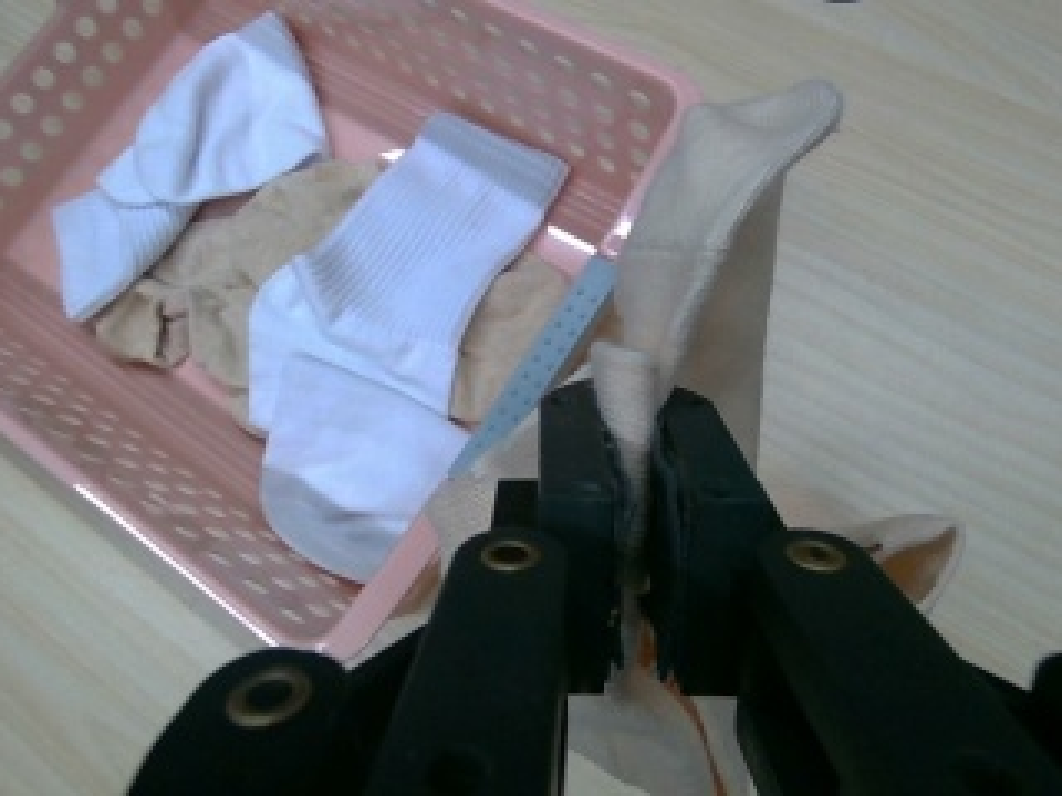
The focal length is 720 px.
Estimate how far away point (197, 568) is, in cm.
20.5
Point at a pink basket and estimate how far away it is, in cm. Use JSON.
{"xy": [131, 432], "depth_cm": 28.6}
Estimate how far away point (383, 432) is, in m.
0.279
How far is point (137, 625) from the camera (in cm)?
29.1
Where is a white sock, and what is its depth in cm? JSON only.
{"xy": [233, 124], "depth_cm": 32.6}
